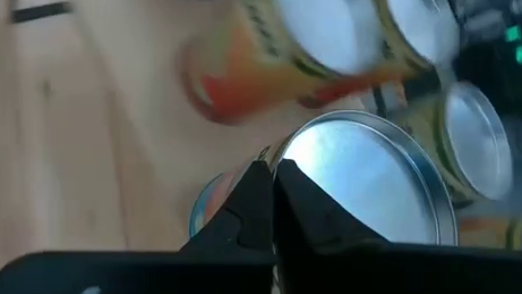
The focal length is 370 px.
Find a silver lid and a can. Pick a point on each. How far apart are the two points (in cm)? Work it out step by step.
Silver lid: at (475, 126), depth ≈ 22.4 cm
Can: at (296, 38), depth ≈ 16.1 cm
Gap in the image plane ≈ 12.7 cm
Depth gap = 22.4 − 16.1 = 6.3 cm
Distance = √(gap in the image plane² + depth gap²) = √(12.7² + 6.3²) = 14.2 cm
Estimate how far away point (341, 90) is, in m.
0.254
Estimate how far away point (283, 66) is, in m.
0.173
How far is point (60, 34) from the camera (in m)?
0.343
